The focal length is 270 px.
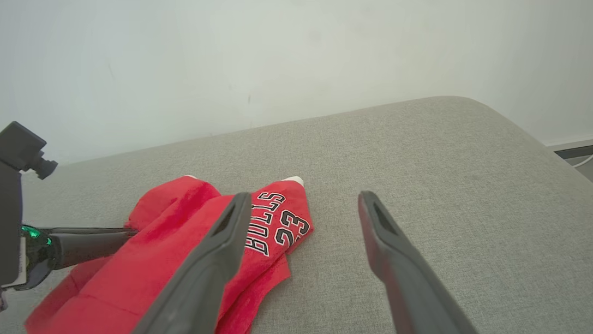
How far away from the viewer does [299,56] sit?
552 mm

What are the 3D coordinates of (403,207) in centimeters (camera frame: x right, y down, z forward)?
(11.2, 4.2, 27.2)

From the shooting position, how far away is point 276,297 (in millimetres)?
226

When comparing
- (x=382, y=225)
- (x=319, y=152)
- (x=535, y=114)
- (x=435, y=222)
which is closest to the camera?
(x=382, y=225)

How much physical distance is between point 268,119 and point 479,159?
444 millimetres

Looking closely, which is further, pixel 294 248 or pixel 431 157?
pixel 431 157

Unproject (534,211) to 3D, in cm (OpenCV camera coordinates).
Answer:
(23.7, 4.4, 24.6)

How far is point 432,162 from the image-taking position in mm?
320

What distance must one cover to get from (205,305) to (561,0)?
30.95 inches

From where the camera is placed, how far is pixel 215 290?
0.07m

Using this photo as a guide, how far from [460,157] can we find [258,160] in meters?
0.27

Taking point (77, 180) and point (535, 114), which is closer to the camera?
point (77, 180)

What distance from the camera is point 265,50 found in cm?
54.6

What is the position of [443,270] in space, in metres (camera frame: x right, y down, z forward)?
(0.124, 0.088, 0.216)

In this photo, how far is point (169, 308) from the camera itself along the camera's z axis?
6.2cm

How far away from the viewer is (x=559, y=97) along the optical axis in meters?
0.60

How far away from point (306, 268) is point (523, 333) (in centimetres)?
16.9

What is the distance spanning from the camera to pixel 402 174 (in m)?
0.31

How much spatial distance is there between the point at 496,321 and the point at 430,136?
0.24 metres

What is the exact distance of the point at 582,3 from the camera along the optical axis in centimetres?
48.0

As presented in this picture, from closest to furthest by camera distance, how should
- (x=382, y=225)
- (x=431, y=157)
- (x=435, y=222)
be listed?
(x=382, y=225)
(x=435, y=222)
(x=431, y=157)

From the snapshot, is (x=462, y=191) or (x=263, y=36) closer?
(x=462, y=191)

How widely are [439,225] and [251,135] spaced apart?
1.059 feet
